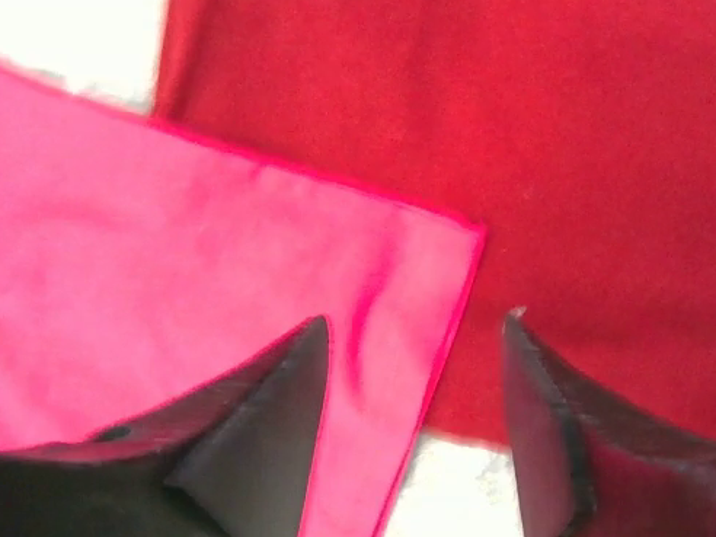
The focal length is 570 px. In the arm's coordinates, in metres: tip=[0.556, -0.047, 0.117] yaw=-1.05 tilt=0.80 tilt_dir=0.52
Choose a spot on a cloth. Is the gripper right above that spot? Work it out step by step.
Cloth: at (136, 256)
Going straight down, the gripper lands at: (423, 292)
Gap right in the image ≈ -0.120 m
Gap up in the image ≈ 0.014 m
Image right, in the arm's axes = (cos(yaw), sin(yaw)) = (cos(-1.05), sin(-1.05)) = (0.498, -0.867)
Image up, in the arm's axes = (-sin(yaw), cos(yaw)) = (0.867, 0.498)
Move = gap right * image right + gap up * image up = -0.120 * (0.498, -0.867) + 0.014 * (0.867, 0.498) = (-0.048, 0.111) m
Goal = tip + move = (0.556, -0.047) + (-0.048, 0.111) = (0.508, 0.064) m
Distance to move = sqrt((-0.048)^2 + 0.111^2) = 0.121 m
Lined up (within 0.02 m)? 0.121 >= 0.02, so no
